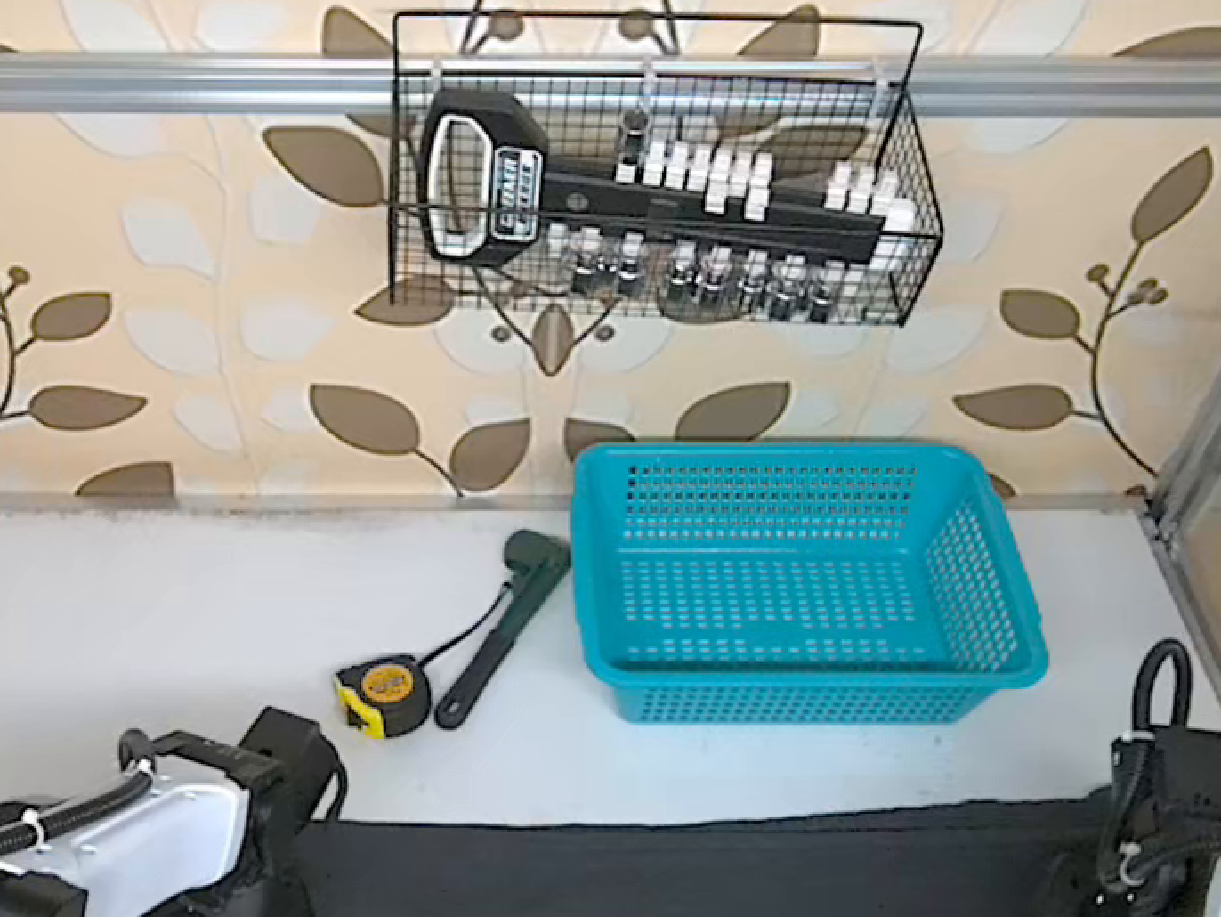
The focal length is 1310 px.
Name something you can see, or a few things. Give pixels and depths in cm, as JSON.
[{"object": "black socket set holder", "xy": [627, 218], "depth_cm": 87.2}, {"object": "rear black wire basket", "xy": [565, 161], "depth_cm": 85.8}, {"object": "yellow black tape measure", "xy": [383, 698], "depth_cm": 105.8}, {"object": "dark green handled tool", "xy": [534, 559], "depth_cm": 116.7}]
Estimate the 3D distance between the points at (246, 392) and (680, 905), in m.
0.59
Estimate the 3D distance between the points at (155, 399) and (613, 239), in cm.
48.6
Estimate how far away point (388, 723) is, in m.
1.05
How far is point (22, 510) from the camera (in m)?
1.24
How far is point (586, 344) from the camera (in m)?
1.13
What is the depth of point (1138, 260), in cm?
106.6
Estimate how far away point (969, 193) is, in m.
1.02
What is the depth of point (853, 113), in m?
0.93
